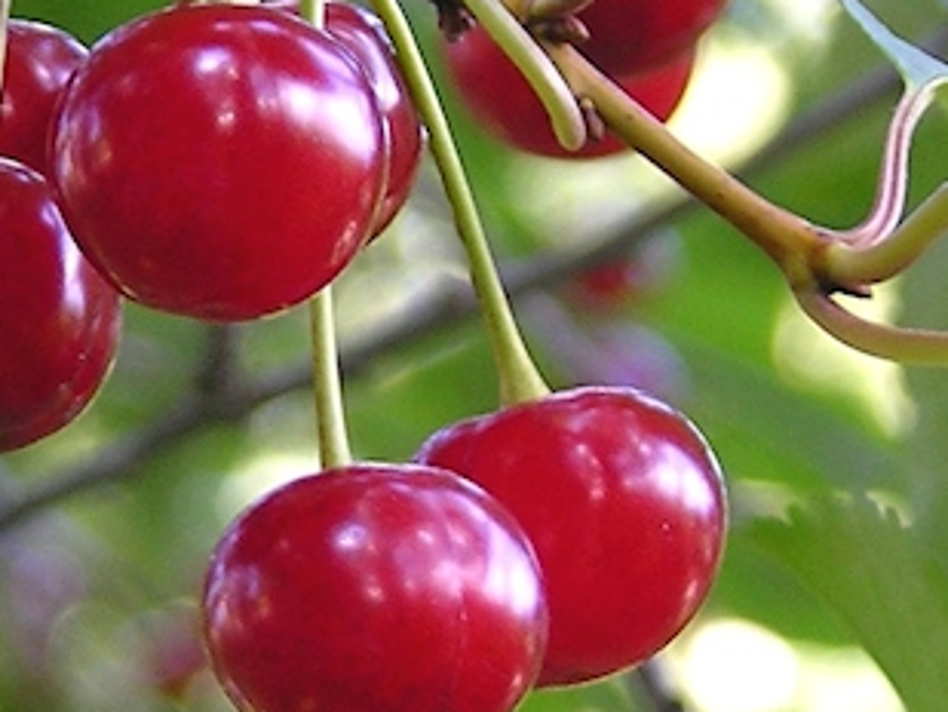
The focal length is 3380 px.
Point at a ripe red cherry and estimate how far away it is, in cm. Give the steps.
Position in the image: (375, 615)
Edges: (204, 612), (544, 621)
Apparent size = sqrt((544 - 204)**2 + (621 - 612)**2) = 340 px
True size ~ 2.0 cm
Distance from the camera = focal length * true size / apparent size = 3380 * 2.0 / 340 = 19.9 cm
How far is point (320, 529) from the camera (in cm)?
19.7
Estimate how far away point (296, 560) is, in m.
0.196
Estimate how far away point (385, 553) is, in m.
0.195
